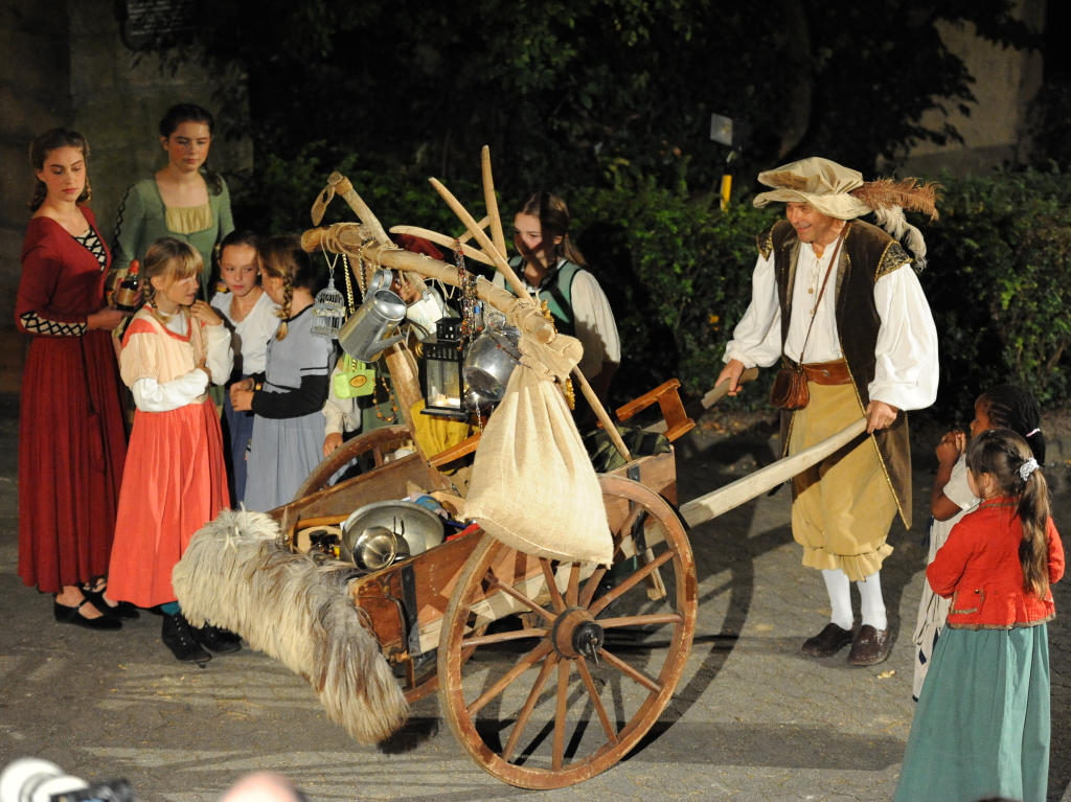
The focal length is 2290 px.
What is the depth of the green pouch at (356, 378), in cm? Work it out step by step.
Edges: (345, 352), (345, 398)
True size ≈ 18.7 cm
Size in the image = 398 - 352 = 46 px
Depth = focal length × true size / size in the image = 2290 × 18.7 / 46 = 930.9 cm
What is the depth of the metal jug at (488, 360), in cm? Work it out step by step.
Edges: (514, 327), (481, 397)
True size ≈ 23.8 cm
Size in the image = √((514 - 481)² + (397 - 327)²) = 77 px
Depth = focal length × true size / size in the image = 2290 × 23.8 / 77 = 707.8 cm
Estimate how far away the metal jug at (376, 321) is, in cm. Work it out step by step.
Edges: (349, 354), (403, 301)
True size ≈ 25.4 cm
Size in the image = √((403 - 349)² + (354 - 301)²) = 76 px
Depth = focal length × true size / size in the image = 2290 × 25.4 / 76 = 765.3 cm
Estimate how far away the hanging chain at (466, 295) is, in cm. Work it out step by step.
Edges: (458, 239), (465, 349)
True size ≈ 35.5 cm
Size in the image = √((465 - 458)² + (349 - 239)²) = 110 px
Depth = focal length × true size / size in the image = 2290 × 35.5 / 110 = 739.0 cm
